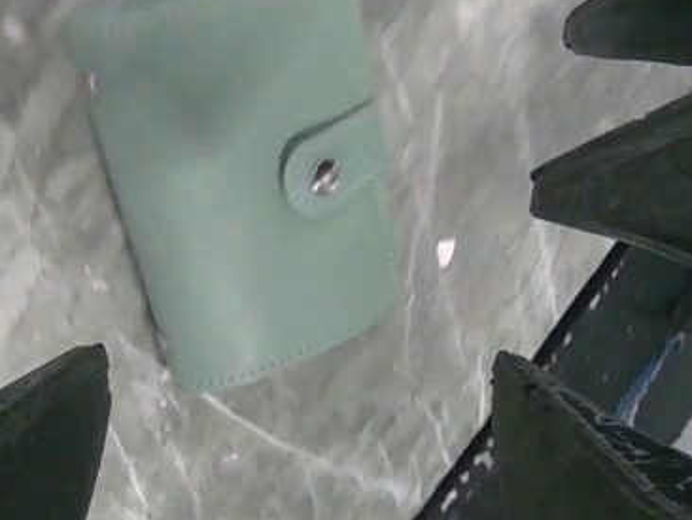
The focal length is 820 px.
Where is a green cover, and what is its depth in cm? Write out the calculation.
Position in the image: (229, 61)
Edge pixels: (120, 205), (383, 151)
Apparent size = sqrt((383 - 120)^2 + (205 - 151)^2) = 268 px
Actual size ≈ 7.6 cm
Distance from the camera = focal length * actual size / apparent size = 820 * 7.6 / 268 = 23.3 cm
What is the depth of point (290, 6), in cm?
21.9
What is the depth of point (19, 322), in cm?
21.2
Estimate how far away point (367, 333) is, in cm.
28.1
